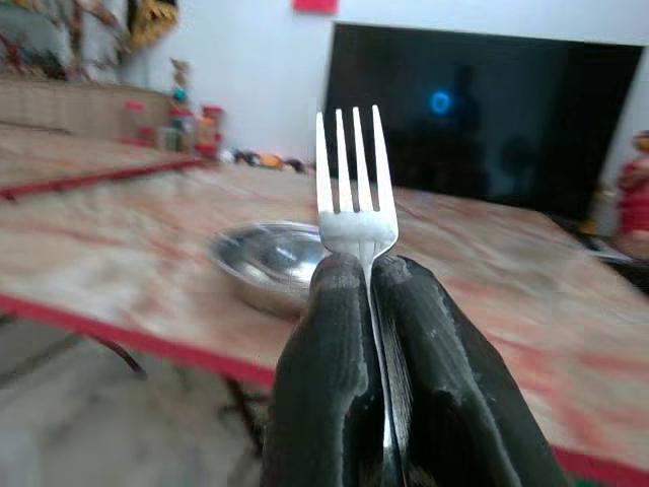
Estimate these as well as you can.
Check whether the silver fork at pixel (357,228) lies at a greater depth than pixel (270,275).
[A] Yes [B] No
[B]
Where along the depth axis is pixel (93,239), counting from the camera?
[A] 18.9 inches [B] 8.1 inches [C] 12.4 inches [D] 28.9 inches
[A]
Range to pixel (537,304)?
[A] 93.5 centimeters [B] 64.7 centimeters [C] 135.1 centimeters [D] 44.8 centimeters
[D]
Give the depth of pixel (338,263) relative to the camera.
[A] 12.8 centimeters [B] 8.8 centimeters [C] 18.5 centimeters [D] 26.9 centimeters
[B]
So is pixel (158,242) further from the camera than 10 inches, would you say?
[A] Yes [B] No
[A]
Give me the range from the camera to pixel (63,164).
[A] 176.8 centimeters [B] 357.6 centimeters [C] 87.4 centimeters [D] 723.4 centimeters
[C]
